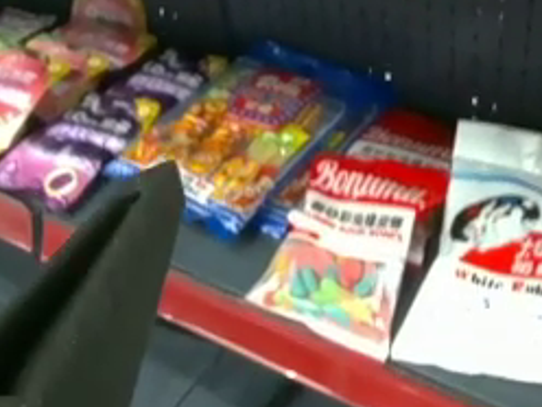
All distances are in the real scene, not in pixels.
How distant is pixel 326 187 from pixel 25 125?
34.7 cm

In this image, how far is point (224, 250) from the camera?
2.100ft

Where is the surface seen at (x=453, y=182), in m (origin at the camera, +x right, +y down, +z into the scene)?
(0.156, -0.017, 0.593)

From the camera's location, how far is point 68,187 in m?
0.716

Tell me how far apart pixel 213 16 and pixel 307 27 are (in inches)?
5.27

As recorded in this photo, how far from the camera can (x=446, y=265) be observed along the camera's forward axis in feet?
1.810

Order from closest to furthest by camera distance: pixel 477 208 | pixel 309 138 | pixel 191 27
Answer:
pixel 477 208 < pixel 309 138 < pixel 191 27

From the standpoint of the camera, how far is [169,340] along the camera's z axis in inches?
41.39

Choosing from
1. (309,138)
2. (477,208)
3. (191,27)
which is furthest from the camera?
(191,27)

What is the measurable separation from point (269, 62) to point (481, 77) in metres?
0.234

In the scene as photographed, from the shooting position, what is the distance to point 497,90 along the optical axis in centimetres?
68.1

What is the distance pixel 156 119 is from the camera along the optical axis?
0.772 metres

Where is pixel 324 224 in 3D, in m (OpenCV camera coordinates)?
(0.048, 0.018, 0.606)

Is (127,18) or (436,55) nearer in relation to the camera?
(436,55)

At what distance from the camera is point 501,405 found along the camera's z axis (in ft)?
1.612

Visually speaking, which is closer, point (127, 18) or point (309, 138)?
point (309, 138)

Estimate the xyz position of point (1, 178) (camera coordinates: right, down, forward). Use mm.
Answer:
(-252, -23, 746)

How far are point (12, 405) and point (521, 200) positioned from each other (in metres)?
0.538

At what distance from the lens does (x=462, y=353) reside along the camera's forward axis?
518 millimetres

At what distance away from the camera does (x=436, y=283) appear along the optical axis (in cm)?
54.9

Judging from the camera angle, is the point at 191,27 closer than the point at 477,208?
No

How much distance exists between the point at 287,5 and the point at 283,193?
23.1cm

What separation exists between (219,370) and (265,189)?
433mm
